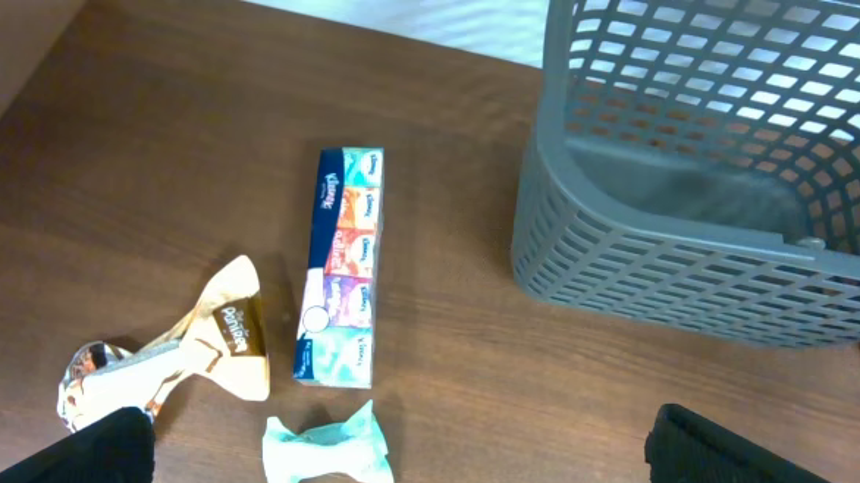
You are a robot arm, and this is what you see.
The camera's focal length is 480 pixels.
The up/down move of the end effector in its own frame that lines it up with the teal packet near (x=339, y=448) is 27 centimetres down.
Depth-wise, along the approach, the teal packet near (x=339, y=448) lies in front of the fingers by 24 centimetres.
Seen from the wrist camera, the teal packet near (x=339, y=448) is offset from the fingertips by 7 centimetres left.
